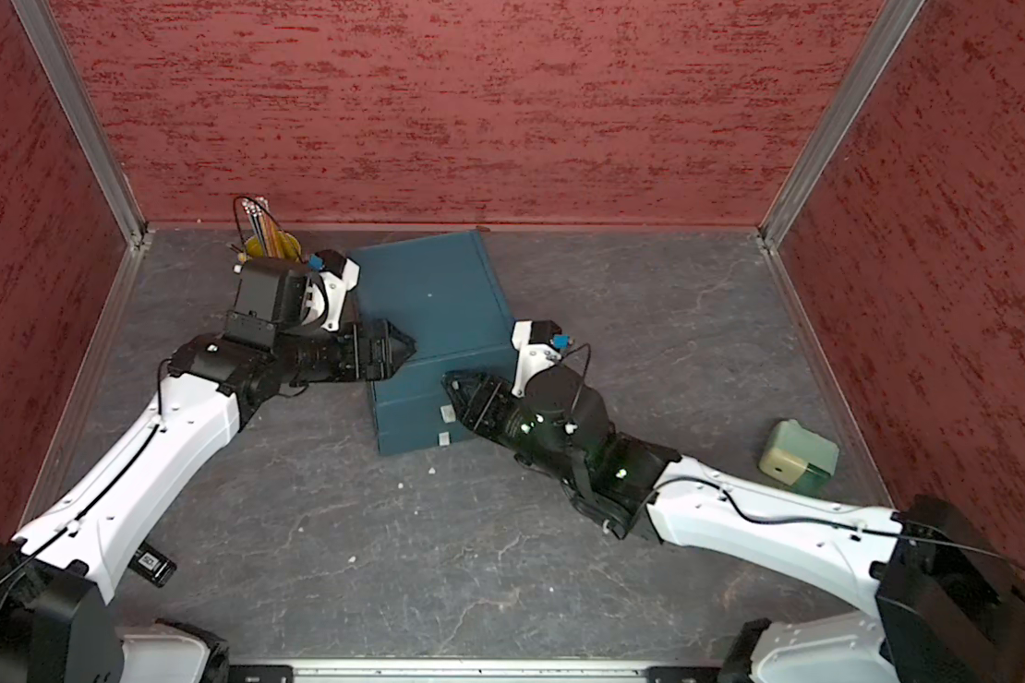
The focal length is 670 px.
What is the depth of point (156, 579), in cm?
82.7
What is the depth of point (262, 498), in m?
0.914
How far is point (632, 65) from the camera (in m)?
1.012
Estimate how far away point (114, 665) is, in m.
0.452
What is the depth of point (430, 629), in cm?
80.8
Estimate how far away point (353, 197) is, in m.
1.224
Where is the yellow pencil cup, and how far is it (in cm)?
(282, 245), 106.7 cm
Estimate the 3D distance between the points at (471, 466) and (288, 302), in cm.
42.5
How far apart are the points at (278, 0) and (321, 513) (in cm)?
70.8
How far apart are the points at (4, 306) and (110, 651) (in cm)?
60.7
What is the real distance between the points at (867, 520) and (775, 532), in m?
0.061
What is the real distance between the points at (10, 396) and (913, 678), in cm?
100.9
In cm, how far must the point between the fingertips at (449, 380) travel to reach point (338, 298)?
17.4
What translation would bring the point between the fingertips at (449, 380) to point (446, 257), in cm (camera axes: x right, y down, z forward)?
0.0, -15.4, 9.1
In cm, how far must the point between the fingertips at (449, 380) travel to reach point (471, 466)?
19.4
